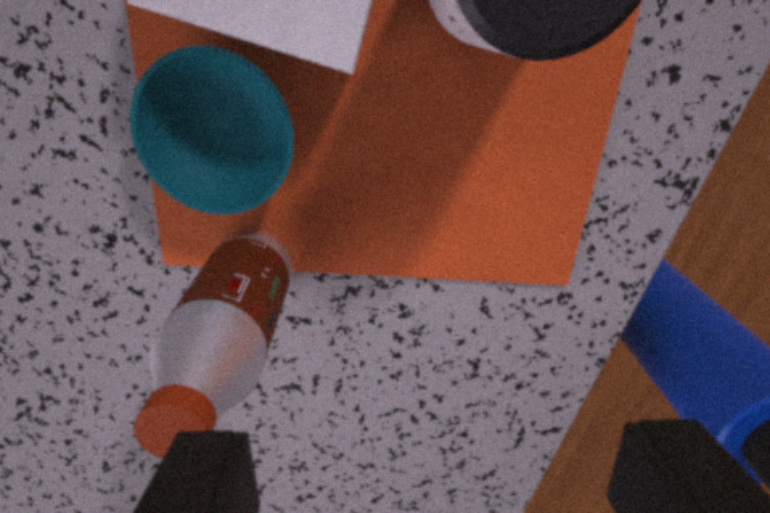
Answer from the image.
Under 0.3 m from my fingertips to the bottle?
yes
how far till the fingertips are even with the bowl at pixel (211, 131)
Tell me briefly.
0.255 m along the approach axis.
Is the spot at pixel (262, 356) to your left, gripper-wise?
yes
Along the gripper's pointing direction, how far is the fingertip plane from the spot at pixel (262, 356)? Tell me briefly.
Around 0.152 m to go.
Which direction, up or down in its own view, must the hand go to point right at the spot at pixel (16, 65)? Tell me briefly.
Direction: up.
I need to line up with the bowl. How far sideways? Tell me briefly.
From here, 0.100 m left.
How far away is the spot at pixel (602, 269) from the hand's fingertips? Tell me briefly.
0.307 m from the fingertips.
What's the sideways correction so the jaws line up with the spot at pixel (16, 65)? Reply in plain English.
0.208 m left to line up with the spot at pixel (16, 65).
